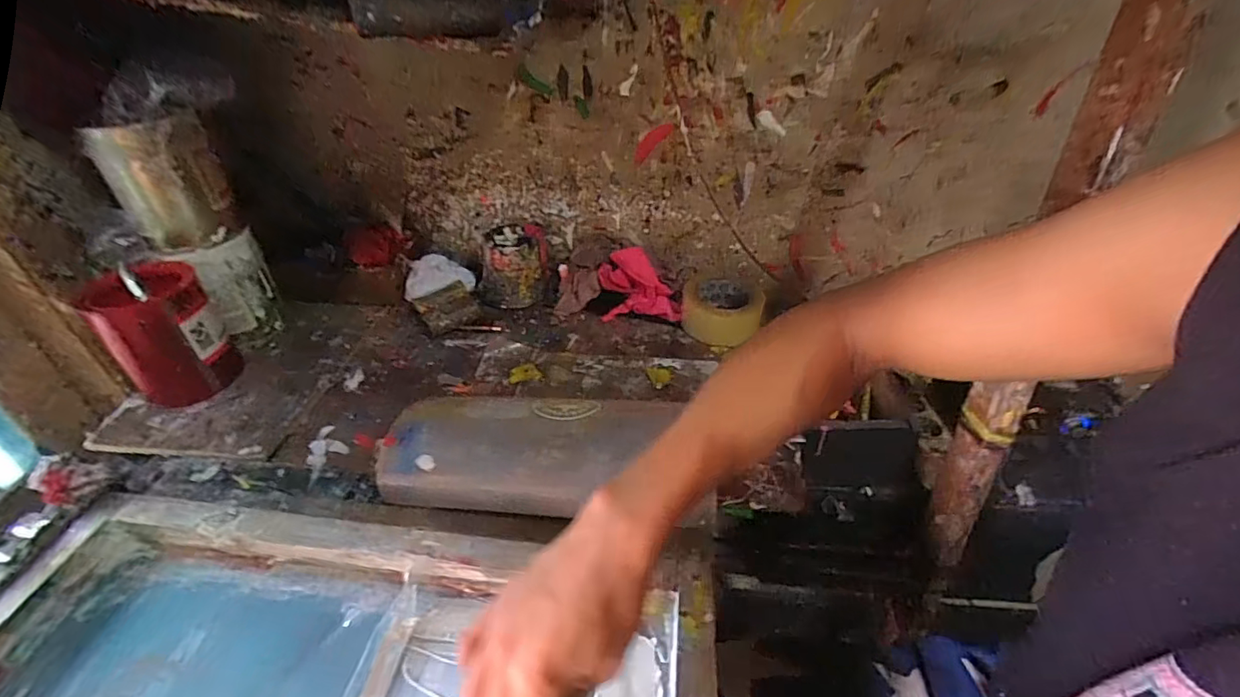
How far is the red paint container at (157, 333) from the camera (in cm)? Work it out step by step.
Edges: (121, 265), (197, 403)
True span: about 18.5 cm
Span in pixels = sqrt((197 - 121)^2 + (403 - 265)^2) = 158 px
Focal length: about 520 px
Distance from the camera = focal length * true span / span in pixels = 520 * 18.5 / 158 = 60.9 cm
